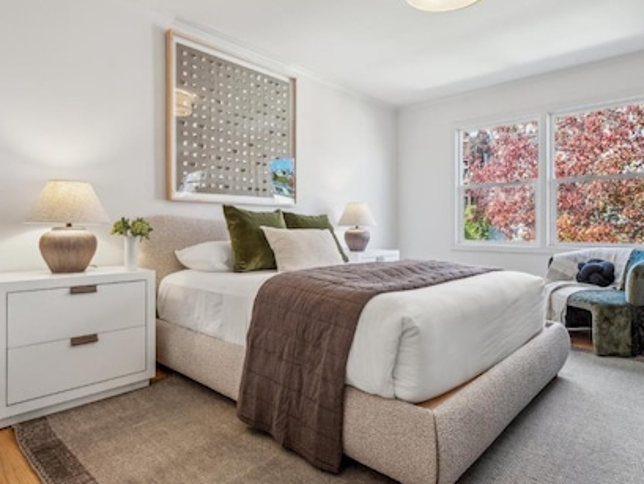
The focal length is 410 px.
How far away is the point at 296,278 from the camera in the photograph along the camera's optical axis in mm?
1914

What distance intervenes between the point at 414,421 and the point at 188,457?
95cm

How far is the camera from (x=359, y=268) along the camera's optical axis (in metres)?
2.19

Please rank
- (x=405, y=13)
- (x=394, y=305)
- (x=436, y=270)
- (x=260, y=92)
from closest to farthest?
(x=394, y=305)
(x=436, y=270)
(x=405, y=13)
(x=260, y=92)

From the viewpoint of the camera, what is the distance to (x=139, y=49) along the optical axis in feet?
9.43

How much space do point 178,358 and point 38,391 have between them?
671 millimetres

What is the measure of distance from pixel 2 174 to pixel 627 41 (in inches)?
179

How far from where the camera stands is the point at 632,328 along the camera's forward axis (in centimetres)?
273

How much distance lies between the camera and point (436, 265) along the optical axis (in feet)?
7.91

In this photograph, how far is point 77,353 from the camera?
7.14 feet

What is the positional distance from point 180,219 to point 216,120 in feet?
2.82

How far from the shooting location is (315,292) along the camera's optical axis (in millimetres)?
1722

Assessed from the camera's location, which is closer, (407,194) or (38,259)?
(38,259)

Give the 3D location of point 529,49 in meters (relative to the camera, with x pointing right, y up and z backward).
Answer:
(1.79, 1.65, -3.35)

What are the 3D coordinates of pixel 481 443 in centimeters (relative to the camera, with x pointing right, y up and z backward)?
(59, -74, -148)

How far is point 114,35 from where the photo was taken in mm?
2763

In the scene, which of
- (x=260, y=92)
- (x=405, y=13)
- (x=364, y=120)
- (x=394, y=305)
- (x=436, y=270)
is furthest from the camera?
(x=364, y=120)

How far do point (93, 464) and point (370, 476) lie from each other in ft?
3.53

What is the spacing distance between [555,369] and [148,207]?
283cm

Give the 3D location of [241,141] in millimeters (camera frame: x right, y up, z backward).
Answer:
(-667, 854, -3453)

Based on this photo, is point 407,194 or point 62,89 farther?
point 407,194

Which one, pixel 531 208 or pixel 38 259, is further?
pixel 531 208

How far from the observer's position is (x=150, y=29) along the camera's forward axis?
2.92m
